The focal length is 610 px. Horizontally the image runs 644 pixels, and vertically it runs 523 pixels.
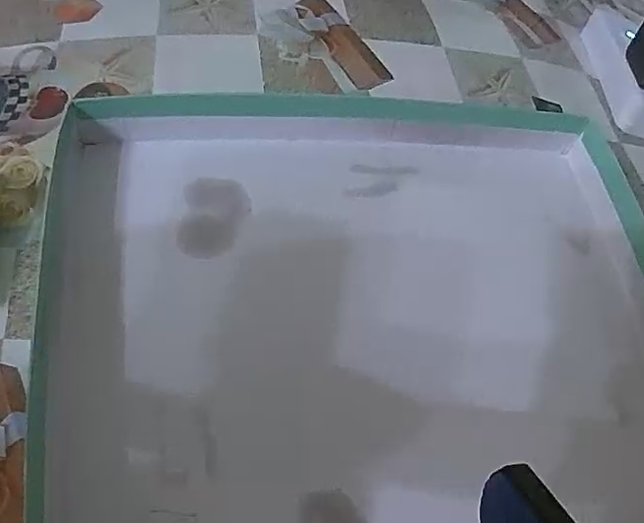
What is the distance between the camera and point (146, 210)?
27.4cm

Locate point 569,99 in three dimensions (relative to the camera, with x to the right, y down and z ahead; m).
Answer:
(0.178, -0.113, 0.393)

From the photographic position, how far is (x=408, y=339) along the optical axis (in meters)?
0.265

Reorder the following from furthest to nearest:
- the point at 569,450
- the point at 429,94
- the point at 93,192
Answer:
1. the point at 429,94
2. the point at 93,192
3. the point at 569,450

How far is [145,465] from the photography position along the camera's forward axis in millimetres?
214

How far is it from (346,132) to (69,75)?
6.46 inches

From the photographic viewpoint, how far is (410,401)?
0.249 meters

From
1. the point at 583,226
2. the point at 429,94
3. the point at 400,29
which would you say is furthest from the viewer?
the point at 400,29

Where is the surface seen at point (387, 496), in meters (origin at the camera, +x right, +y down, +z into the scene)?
(0.028, 0.092, 0.227)

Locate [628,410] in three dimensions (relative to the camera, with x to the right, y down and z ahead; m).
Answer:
(0.155, 0.070, 0.268)

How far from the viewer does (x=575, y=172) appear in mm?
346

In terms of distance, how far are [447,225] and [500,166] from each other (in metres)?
0.062

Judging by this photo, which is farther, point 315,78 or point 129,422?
point 315,78

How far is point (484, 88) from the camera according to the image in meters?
0.377

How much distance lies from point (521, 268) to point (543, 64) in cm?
19.2

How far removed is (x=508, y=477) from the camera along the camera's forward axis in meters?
0.099

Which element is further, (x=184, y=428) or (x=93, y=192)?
(x=93, y=192)

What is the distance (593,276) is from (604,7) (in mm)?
341

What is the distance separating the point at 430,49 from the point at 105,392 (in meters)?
0.297

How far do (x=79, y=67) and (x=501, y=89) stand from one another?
267mm

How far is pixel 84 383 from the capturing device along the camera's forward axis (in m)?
0.225

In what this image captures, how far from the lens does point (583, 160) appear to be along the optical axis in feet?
1.120

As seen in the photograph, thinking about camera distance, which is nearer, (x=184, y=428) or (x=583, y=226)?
(x=184, y=428)
